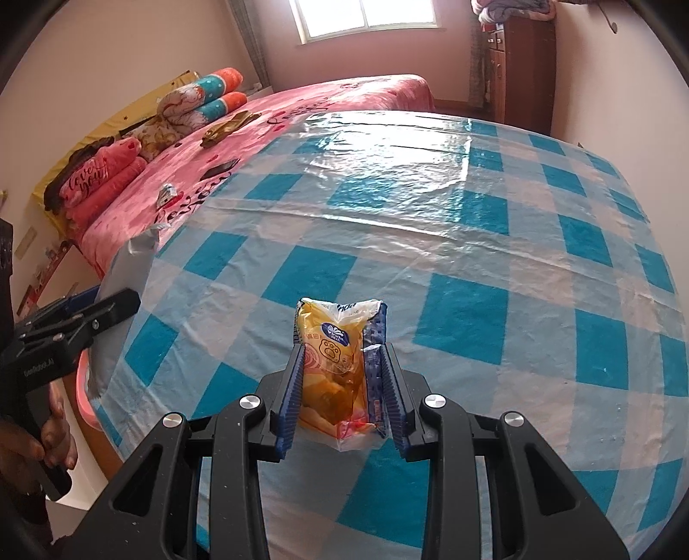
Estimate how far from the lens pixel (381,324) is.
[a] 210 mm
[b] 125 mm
b
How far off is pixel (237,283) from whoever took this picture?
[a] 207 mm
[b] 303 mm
a
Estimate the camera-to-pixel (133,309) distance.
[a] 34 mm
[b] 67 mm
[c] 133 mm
c
